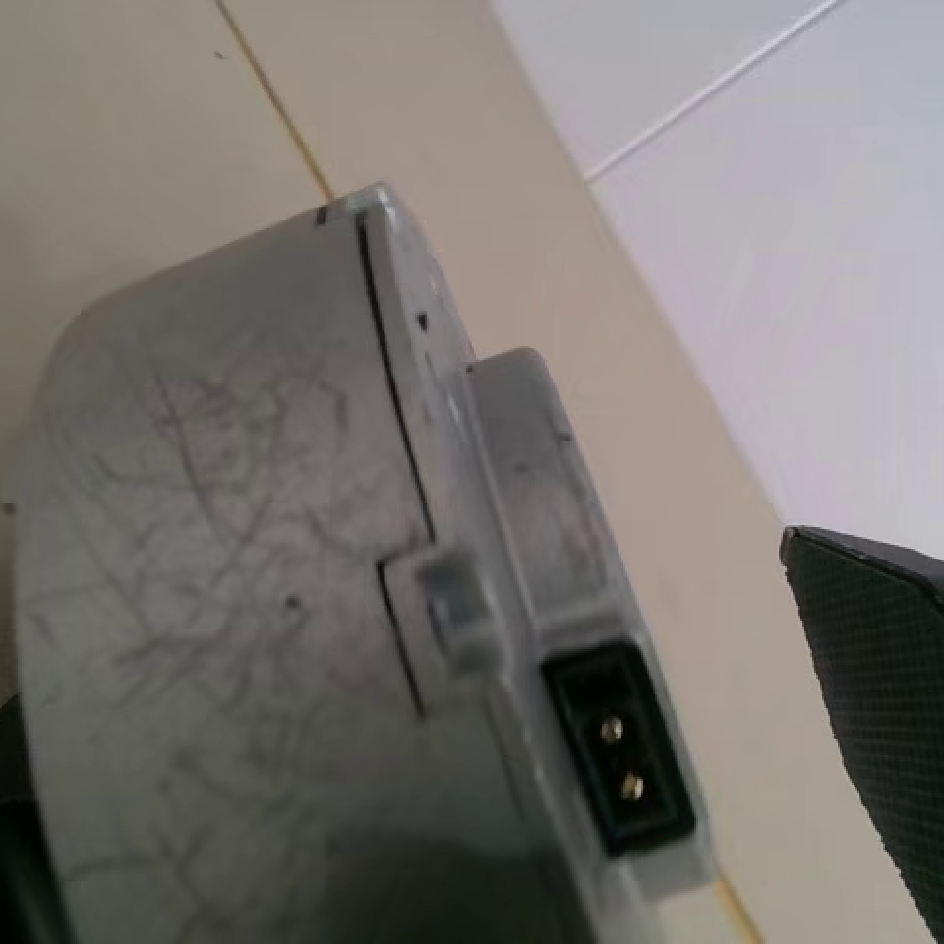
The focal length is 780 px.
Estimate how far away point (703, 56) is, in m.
0.495
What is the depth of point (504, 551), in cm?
6.3
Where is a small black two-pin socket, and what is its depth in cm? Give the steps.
Position in the image: (620, 752)
Endpoints: (588, 651), (657, 846)
Span in pixels = √((657 − 588)² + (846 − 651)²) = 207 px
Physical span ≈ 1.6 cm
Distance from the camera = focal length × physical span / span in pixels = 780 × 1.6 / 207 = 6.0 cm
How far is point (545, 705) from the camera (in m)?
0.060
